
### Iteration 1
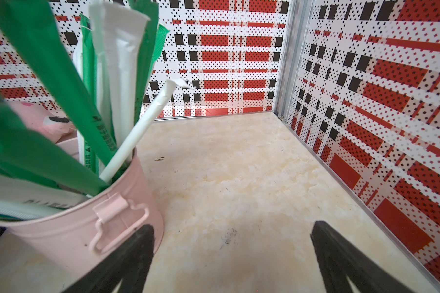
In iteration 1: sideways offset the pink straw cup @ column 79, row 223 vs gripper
Taken left-right from the claw, the pink straw cup @ column 79, row 223 is located 10.5 cm left.


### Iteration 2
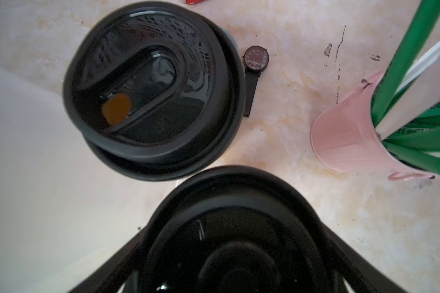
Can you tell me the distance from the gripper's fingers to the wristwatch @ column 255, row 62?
From the fingertips, the distance to the wristwatch @ column 255, row 62 comes to 24.1 cm.


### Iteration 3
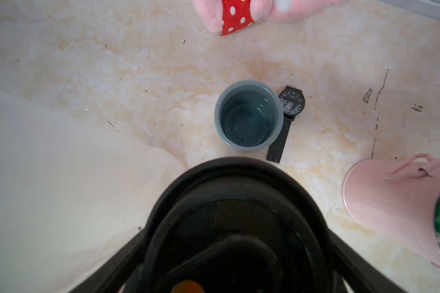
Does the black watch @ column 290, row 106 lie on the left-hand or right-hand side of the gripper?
Horizontally, the black watch @ column 290, row 106 is offset from the gripper to the right.

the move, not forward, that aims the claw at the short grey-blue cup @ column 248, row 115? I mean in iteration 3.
Centering the claw on the short grey-blue cup @ column 248, row 115 means moving it 2.2 cm right and 1.5 cm up.

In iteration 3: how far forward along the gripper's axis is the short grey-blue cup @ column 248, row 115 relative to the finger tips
Along the gripper's pointing direction, the short grey-blue cup @ column 248, row 115 lies ahead of the fingertips by 17.2 cm.

